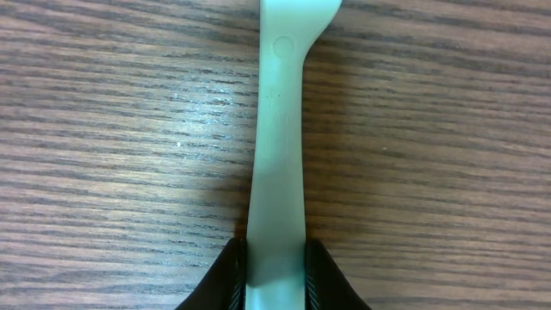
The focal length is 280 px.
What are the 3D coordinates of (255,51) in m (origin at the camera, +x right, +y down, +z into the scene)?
(-0.005, -0.030, 0.081)

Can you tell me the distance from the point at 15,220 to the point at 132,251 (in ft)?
0.133

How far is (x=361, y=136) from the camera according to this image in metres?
0.088

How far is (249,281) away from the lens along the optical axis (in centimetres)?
9.1

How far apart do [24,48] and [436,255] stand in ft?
0.488

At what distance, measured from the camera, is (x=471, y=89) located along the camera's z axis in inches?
3.32

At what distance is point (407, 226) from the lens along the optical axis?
9.6 centimetres

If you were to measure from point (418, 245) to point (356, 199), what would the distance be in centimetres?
3.0

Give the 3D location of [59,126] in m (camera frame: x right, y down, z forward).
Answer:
(-0.067, -0.009, 0.087)

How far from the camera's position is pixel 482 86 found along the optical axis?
8.4 centimetres

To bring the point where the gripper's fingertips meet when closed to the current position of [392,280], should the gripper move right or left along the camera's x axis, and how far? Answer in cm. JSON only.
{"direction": "right", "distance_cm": 4.4}

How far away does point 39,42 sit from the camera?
80 millimetres

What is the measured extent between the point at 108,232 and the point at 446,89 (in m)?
0.120

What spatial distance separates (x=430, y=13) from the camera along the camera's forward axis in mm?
79

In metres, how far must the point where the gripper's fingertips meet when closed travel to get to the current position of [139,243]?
0.047

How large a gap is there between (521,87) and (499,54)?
0.013m

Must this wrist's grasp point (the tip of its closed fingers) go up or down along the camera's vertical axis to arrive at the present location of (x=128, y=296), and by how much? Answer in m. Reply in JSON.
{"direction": "down", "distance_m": 0.019}

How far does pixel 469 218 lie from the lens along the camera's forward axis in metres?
0.096

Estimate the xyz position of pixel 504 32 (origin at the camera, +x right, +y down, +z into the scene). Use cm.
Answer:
(6.7, -3.5, 8.0)

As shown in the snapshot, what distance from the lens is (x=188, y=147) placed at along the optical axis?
0.291 feet

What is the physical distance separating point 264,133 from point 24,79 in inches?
2.91

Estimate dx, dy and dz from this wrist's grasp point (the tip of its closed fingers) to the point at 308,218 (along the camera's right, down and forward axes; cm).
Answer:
(1.2, -1.3, 0.0)
